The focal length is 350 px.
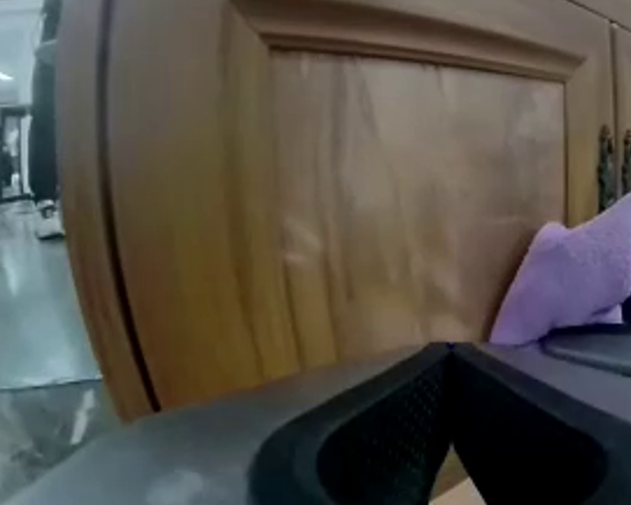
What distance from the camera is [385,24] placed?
115 mm

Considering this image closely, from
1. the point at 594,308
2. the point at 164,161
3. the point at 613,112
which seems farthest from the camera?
the point at 613,112

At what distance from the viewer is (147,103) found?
0.335 ft

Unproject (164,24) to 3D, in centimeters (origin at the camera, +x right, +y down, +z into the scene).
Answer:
(-5.1, -6.5, 9.6)

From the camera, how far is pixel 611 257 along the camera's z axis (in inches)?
4.82

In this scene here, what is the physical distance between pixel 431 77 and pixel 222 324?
0.126m

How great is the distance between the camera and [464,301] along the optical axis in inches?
6.57

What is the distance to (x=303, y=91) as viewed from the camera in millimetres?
120

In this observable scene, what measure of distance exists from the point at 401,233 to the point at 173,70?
0.103 m

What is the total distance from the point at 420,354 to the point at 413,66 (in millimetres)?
111

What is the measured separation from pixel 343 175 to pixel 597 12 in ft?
0.677

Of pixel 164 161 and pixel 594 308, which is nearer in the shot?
pixel 164 161

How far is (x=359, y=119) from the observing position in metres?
0.129

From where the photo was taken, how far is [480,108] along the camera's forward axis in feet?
0.468

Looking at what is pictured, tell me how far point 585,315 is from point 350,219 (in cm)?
12.2

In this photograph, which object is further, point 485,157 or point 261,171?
point 485,157

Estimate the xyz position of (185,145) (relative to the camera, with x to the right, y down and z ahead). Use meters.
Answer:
(-0.041, -0.031, 0.108)

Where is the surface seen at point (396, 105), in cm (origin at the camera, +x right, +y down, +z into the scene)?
(3.1, -5.9, 13.1)

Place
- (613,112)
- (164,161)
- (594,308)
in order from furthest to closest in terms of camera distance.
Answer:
(613,112) → (594,308) → (164,161)

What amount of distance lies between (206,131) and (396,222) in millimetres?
81

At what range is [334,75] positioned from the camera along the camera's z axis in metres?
0.121

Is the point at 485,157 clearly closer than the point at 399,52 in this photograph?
No

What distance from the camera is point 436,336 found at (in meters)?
0.167
